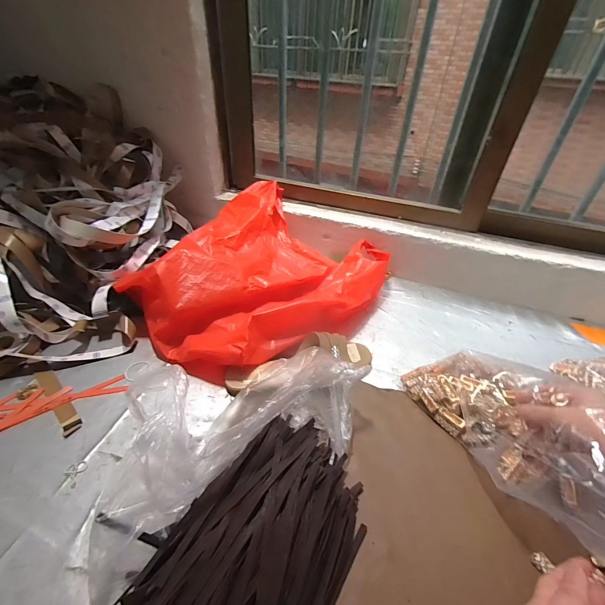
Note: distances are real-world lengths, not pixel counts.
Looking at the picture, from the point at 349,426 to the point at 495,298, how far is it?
0.55 metres

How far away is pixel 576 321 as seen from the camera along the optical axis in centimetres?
65.7

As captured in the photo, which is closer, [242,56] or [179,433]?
[179,433]

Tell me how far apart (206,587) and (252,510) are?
66mm

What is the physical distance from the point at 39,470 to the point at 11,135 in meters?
0.62

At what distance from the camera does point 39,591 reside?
303 mm

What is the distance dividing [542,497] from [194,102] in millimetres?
937

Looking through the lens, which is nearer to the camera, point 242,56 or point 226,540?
point 226,540

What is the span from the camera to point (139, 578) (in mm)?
291

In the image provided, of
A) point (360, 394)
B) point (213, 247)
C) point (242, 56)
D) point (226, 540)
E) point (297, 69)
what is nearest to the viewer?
point (226, 540)

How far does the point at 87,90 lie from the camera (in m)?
0.73

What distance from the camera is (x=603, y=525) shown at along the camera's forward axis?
348 millimetres

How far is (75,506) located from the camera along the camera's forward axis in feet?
1.18

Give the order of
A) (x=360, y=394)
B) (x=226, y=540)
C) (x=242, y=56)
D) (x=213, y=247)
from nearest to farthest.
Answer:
(x=226, y=540), (x=360, y=394), (x=213, y=247), (x=242, y=56)

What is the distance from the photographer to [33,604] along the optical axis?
0.970 feet

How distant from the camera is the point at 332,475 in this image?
36.3cm

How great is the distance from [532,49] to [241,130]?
587mm

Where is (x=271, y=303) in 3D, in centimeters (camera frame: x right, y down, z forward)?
(-6.1, 0.2, 60.2)

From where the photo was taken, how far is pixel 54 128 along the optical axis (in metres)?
0.66

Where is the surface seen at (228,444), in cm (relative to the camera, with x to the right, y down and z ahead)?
(-7.9, 15.2, 33.1)

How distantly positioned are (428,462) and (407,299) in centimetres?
36.1

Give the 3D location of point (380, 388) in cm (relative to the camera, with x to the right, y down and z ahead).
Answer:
(12.7, 13.9, 50.1)

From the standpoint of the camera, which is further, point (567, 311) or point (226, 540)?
point (567, 311)
